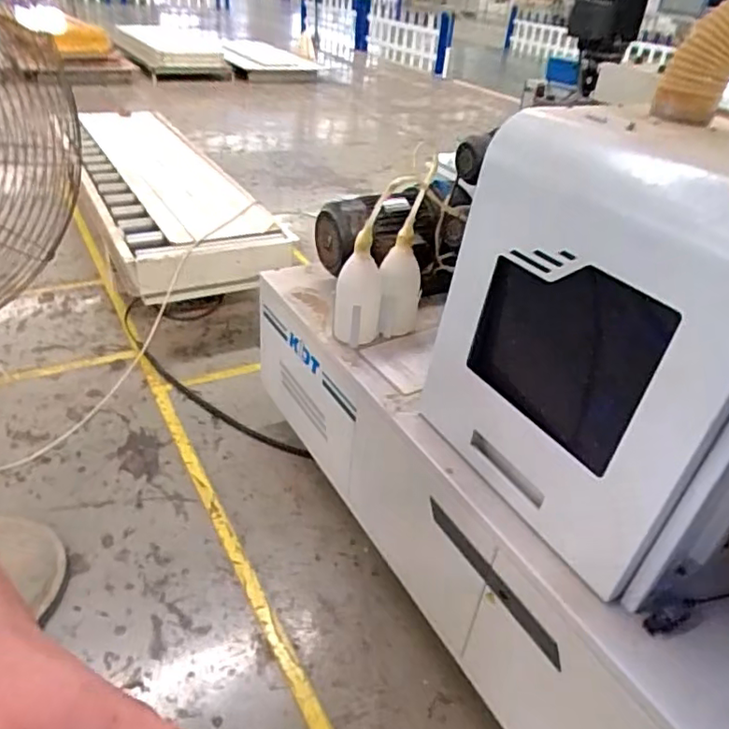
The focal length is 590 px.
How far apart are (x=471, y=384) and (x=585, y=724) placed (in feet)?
2.13

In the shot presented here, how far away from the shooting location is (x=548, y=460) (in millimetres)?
1075

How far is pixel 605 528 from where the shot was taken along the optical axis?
97.2 centimetres

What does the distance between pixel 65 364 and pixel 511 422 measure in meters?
1.84

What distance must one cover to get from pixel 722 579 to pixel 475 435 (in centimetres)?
48.6

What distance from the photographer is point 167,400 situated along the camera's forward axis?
2.13m

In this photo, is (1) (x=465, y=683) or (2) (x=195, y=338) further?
(2) (x=195, y=338)

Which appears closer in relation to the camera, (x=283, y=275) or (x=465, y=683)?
(x=465, y=683)

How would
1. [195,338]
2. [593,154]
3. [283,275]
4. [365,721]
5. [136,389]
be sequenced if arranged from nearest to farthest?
[593,154] → [365,721] → [283,275] → [136,389] → [195,338]

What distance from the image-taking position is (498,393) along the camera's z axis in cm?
117.4

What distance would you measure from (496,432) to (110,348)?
176.9 centimetres

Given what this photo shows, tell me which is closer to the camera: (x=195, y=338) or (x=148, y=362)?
(x=148, y=362)

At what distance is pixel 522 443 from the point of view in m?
1.12

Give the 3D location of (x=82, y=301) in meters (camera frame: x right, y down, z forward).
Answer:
(-1.237, -0.277, 2.604)

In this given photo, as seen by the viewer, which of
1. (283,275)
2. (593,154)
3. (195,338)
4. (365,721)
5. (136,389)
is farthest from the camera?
(195,338)

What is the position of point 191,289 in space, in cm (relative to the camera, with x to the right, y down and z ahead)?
(-67.8, -29.4, 232.0)

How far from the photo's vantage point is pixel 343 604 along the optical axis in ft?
5.16

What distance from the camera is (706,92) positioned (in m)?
0.99

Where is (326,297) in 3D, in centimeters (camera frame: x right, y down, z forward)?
(-11.2, -19.7, 174.8)

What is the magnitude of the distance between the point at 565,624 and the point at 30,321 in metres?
2.32

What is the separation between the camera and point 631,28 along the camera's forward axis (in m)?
1.31

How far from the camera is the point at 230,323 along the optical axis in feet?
8.48

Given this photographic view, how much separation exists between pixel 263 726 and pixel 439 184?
1.47 metres
